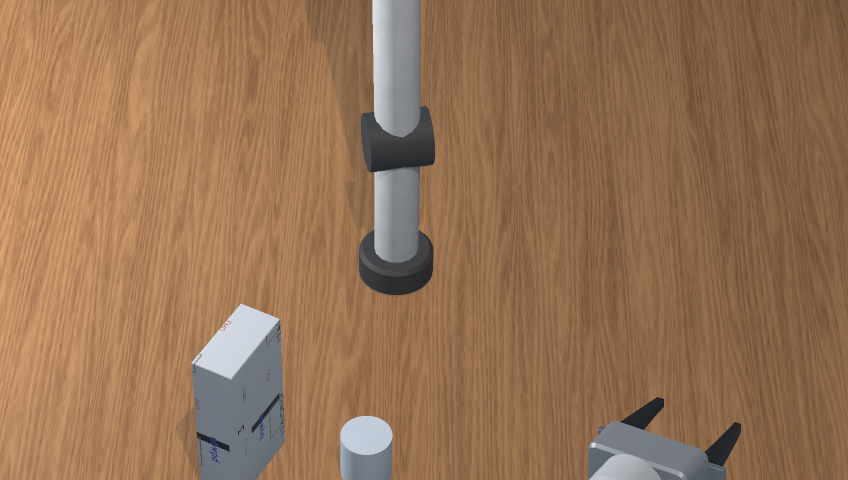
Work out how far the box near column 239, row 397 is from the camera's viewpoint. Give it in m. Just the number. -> 2.06
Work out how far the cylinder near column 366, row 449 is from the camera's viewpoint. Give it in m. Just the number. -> 2.13
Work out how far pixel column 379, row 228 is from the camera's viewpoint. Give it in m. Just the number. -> 2.31
